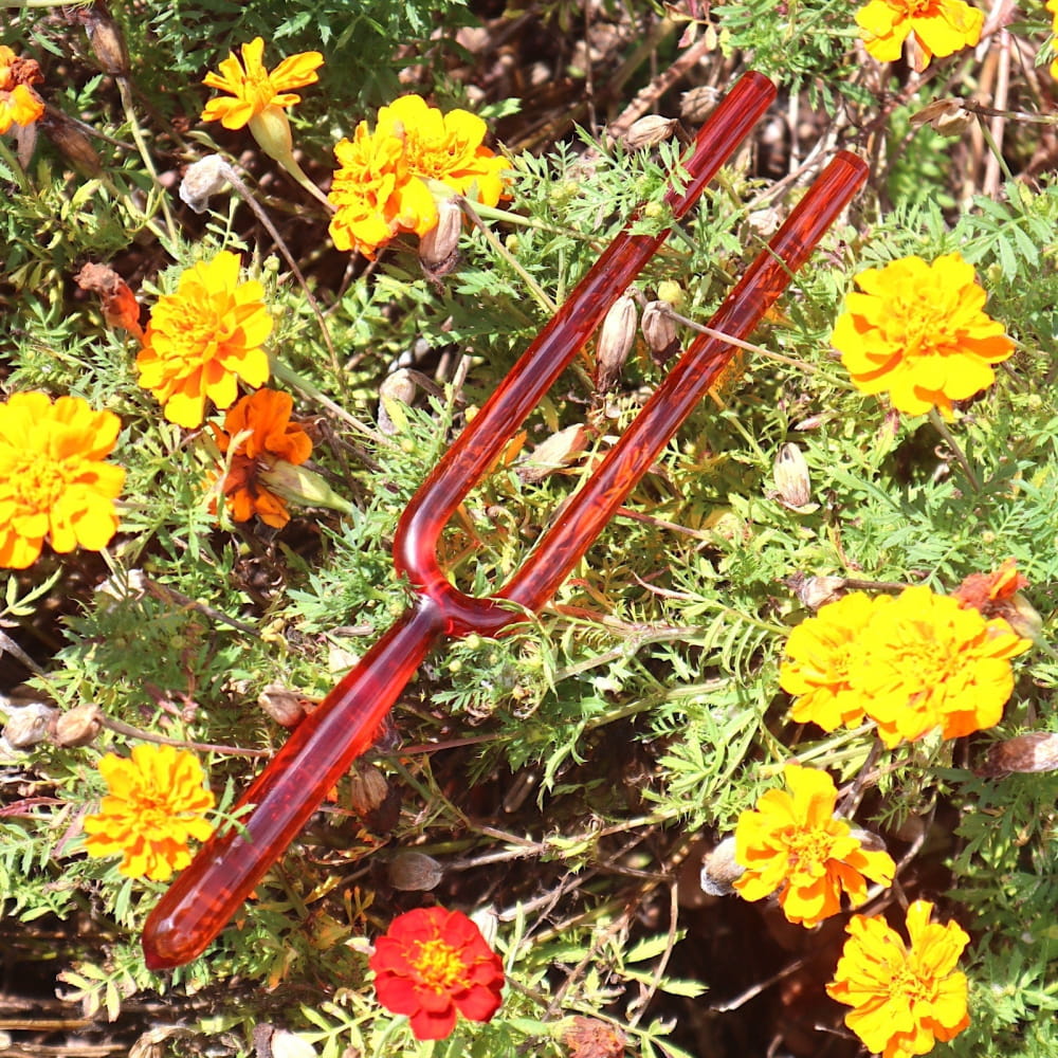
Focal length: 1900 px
| measured depth of the red glass tuning fork | 46.5 cm |
| farther one between the dried seed pod near [615, 343] and the yellow marigold flower near [919, 333] | the dried seed pod |
| the spot at pixel [746, 846] vs the spot at pixel [537, 121] nearer camera | the spot at pixel [746, 846] |
| the deep red flower near [436, 971] camera distance | 43.7 cm |
